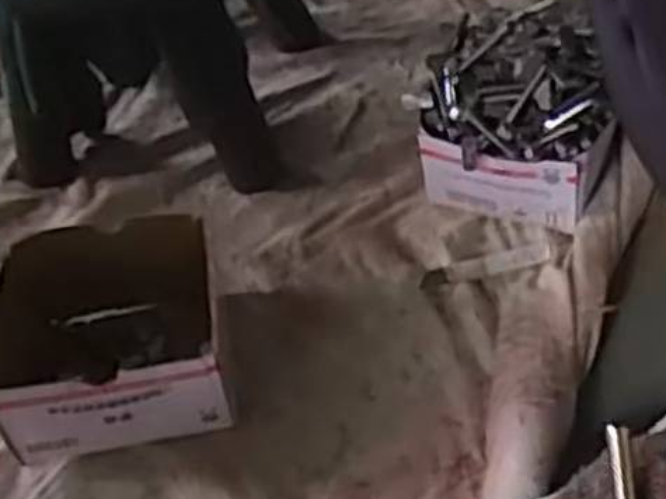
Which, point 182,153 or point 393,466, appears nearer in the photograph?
point 393,466

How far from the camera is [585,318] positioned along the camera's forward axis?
0.691 m

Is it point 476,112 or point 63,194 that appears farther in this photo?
point 63,194

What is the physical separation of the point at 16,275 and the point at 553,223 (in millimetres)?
396

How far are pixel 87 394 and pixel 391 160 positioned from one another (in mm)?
332

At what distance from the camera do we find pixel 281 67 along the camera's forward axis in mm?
960

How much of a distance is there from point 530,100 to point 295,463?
12.10 inches

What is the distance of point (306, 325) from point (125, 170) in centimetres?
24.1

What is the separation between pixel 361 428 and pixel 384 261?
146 millimetres

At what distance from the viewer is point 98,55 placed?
816 mm

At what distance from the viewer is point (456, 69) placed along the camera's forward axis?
0.770 metres

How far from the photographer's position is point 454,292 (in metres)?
0.749

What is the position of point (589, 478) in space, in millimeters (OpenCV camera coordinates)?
(74, 66, 286)

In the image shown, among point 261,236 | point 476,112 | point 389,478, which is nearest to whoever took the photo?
point 389,478

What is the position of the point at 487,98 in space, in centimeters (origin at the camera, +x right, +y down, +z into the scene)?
(11.5, -11.3, 74.4)

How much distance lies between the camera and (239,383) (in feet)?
2.410

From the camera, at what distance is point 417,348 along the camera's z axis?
2.374ft

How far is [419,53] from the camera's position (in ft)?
3.072

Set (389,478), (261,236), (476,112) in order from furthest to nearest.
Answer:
(261,236) → (476,112) → (389,478)

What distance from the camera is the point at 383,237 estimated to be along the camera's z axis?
31.31 inches

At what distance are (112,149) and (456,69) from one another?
332mm

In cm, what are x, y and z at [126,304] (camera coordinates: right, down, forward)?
(-15.4, 4.1, 78.2)
